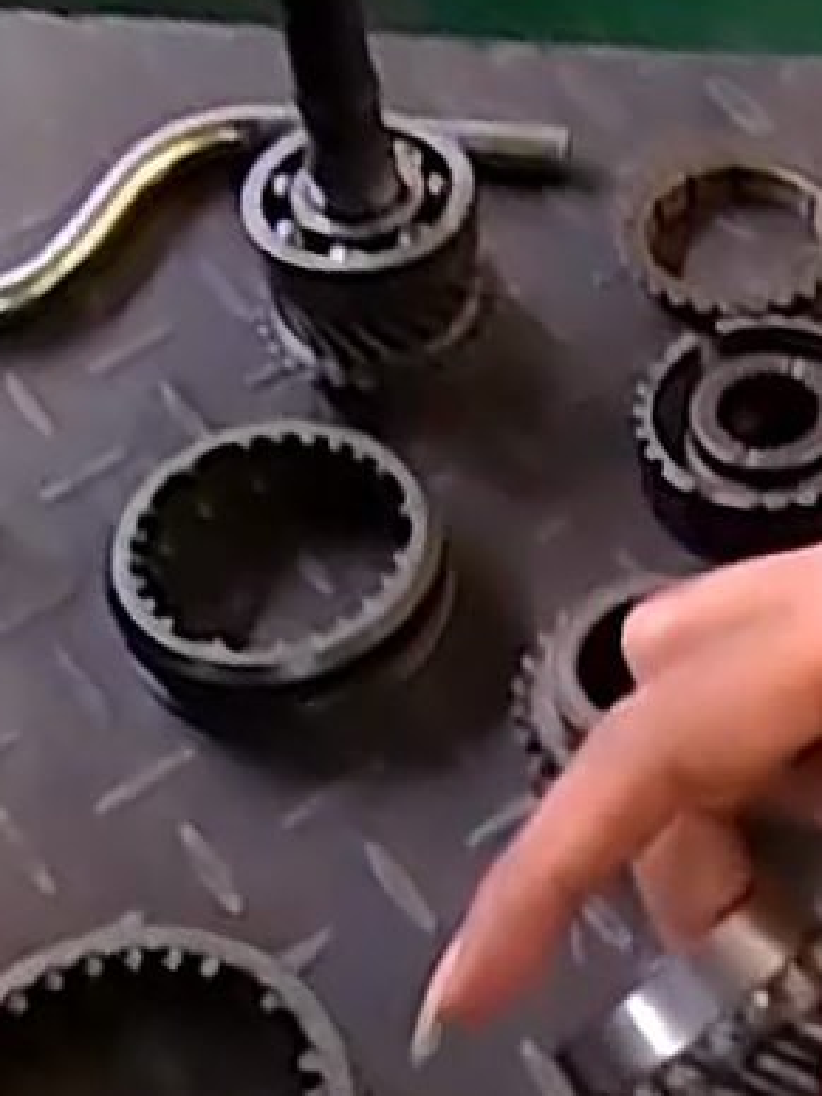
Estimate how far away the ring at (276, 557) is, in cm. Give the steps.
Opposite edges: (105, 557), (444, 557)
Actual span ≈ 7.2 cm
Apparent span = 444 - 105 = 339 px
Focal length ≈ 2120 px
Distance = focal length * actual span / apparent span = 2120 * 7.2 / 339 = 45.0 cm
